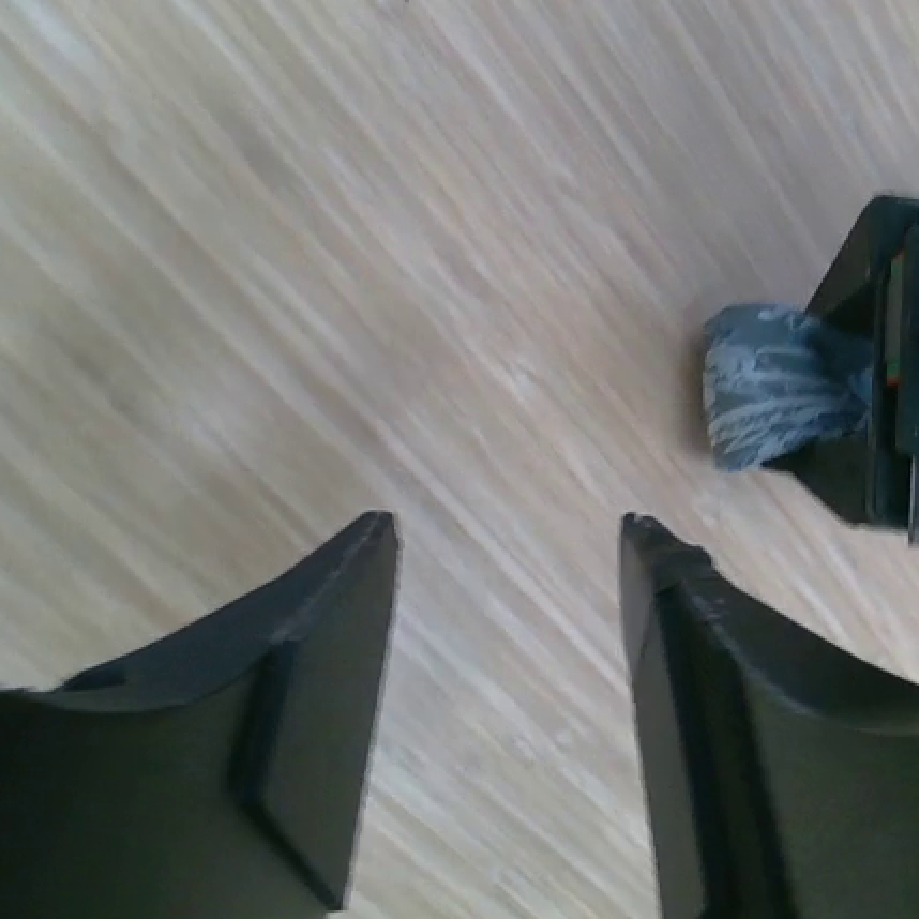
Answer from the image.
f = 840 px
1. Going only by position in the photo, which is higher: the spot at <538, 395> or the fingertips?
The spot at <538, 395>
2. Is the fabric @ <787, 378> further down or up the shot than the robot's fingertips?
Up
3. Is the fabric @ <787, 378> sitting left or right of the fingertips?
Right
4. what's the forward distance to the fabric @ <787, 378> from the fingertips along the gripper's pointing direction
7.2 centimetres
